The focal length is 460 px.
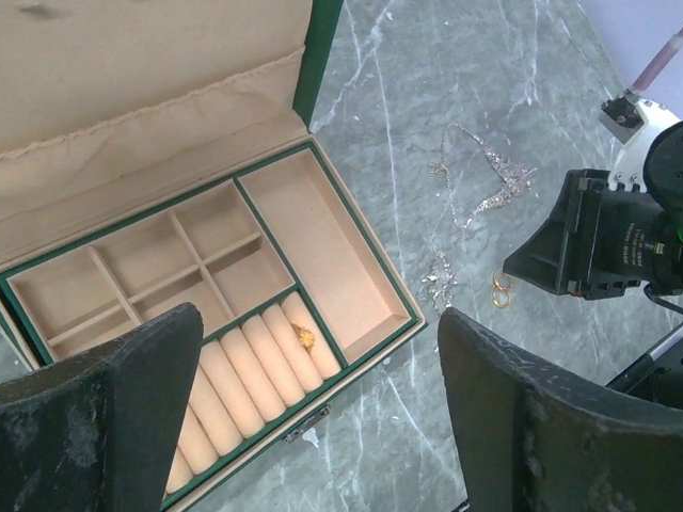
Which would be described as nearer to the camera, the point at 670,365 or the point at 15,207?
the point at 15,207

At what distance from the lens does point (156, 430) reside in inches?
4.34

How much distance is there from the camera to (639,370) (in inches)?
19.70

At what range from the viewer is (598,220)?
340 millimetres

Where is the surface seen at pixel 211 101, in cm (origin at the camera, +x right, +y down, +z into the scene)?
(-7.8, -9.2, 27.5)

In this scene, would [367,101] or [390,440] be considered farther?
[367,101]

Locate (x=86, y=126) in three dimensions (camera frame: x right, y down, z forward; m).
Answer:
(-0.133, -0.068, 0.237)

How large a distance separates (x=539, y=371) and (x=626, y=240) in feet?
0.96

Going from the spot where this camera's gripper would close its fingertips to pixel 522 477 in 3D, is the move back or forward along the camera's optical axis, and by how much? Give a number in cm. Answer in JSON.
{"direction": "back", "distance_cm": 6.8}

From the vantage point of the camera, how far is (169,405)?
11.8 centimetres

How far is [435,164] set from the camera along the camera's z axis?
46.4 centimetres

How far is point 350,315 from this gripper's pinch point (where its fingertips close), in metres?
0.19

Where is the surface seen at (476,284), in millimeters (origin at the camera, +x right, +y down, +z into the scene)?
(130, 27, 446)

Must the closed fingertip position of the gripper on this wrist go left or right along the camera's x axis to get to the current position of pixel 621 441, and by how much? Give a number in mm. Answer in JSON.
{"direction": "right", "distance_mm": 40}

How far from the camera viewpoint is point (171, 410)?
4.75 inches

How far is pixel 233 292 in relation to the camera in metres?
0.31

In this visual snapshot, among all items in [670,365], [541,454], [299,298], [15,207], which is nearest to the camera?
[541,454]

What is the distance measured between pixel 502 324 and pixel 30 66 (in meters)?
0.41

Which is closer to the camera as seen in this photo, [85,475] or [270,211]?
[85,475]

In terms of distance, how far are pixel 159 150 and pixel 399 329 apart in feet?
0.66

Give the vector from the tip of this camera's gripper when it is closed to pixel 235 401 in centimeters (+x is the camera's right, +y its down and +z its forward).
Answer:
(-5.7, 7.0, 13.0)

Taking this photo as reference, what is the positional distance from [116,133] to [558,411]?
0.25 metres

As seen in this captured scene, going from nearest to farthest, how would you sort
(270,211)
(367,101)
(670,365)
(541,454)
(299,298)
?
1. (541,454)
2. (299,298)
3. (270,211)
4. (367,101)
5. (670,365)

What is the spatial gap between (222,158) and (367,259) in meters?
0.13

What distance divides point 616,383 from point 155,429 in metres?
0.51

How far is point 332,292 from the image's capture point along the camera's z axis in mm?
340

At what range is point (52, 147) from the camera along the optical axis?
0.23 m
